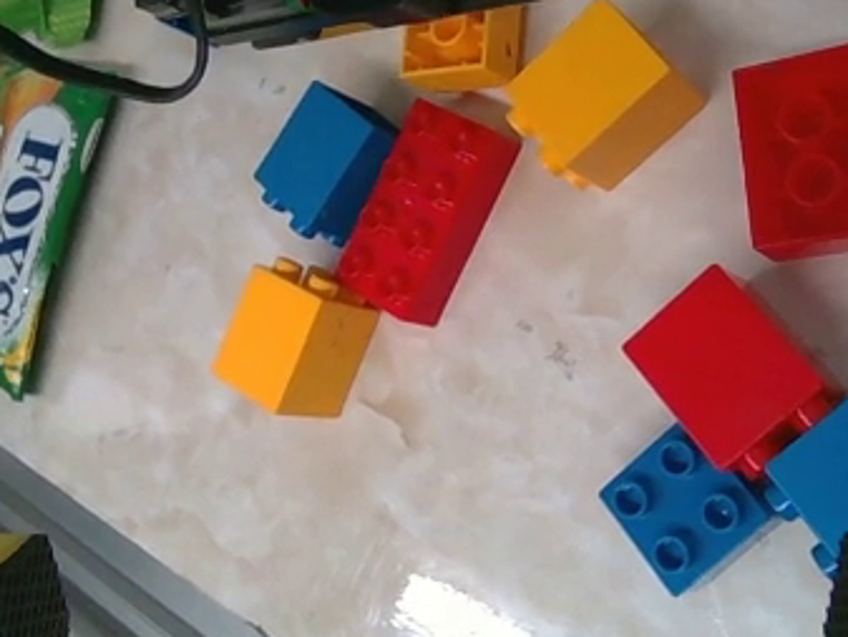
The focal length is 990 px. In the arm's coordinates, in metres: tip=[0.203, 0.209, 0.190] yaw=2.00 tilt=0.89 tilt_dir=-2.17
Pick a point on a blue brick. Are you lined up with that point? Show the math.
Blue brick: pixel (685, 512)
Where the gripper would land if it went straight down: (815, 527)
Offset right in the image ≈ -0.033 m
Offset up in the image ≈ 0.003 m
Image right, in the arm's axes = (cos(yaw), sin(yaw)) = (cos(2.00), sin(2.00)) = (-0.416, 0.909)
Image up, in the arm's axes = (-sin(yaw), cos(yaw)) = (-0.909, -0.416)
Move = offset right · image right + offset up · image up = -0.033 · (-0.416, 0.909) + 0.003 · (-0.909, -0.416) = (0.011, -0.031) m
Goal = tip + move = (0.203, 0.209) + (0.011, -0.031) = (0.214, 0.178) m
Distance to move = √(0.011² + (-0.031)²) = 0.033 m
Lined up (within 0.02 m)? 0.033 ≥ 0.02, so no
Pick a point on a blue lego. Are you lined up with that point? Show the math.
Blue lego: pixel (318, 174)
Where the gripper would land if it went straight down: (815, 527)
Offset right in the image ≈ -0.139 m
Offset up in the image ≈ 0.103 m
Image right, in the arm's axes = (cos(yaw), sin(yaw)) = (cos(2.00), sin(2.00)) = (-0.416, 0.909)
Image up, in the arm's axes = (-sin(yaw), cos(yaw)) = (-0.909, -0.416)
Move = offset right · image right + offset up · image up = -0.139 · (-0.416, 0.909) + 0.103 · (-0.909, -0.416) = (-0.036, -0.169) m
Goal = tip + move = (0.203, 0.209) + (-0.036, -0.169) = (0.167, 0.040) m
Distance to move = √((-0.036)² + (-0.169)²) = 0.173 m
Lined up (within 0.02 m)? 0.173 ≥ 0.02, so no
